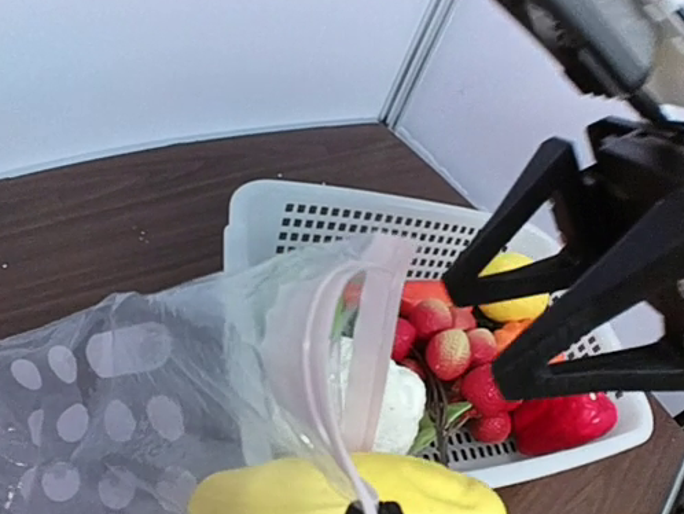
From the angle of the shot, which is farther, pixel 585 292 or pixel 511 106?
pixel 511 106

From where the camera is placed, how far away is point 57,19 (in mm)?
376

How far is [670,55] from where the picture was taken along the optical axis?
0.110 m

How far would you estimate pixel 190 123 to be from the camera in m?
0.582

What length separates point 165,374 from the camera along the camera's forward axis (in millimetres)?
237

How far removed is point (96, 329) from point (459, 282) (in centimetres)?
23.2

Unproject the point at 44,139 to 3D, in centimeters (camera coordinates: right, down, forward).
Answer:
(-34.8, -14.0, 45.5)

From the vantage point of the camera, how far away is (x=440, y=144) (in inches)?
30.33

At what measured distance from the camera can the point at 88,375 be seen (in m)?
0.261

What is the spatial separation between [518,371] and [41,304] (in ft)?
1.249

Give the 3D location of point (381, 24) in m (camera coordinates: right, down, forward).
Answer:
(0.056, -0.360, 0.653)

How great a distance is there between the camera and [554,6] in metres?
0.102

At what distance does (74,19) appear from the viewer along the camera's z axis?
1.278 feet

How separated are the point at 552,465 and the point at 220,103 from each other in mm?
565

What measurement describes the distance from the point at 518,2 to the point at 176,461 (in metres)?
0.256

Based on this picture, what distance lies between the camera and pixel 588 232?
16.6 centimetres

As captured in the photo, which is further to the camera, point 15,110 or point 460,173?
point 460,173

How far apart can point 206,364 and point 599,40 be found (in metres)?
0.203

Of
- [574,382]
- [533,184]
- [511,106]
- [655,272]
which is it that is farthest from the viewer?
[511,106]

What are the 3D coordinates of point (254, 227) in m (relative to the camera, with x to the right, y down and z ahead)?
(-0.071, -0.024, 0.375)

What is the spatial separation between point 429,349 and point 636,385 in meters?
0.233

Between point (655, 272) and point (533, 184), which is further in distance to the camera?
point (533, 184)

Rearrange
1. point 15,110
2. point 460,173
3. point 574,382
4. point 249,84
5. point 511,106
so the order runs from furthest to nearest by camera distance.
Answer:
point 460,173
point 511,106
point 249,84
point 15,110
point 574,382
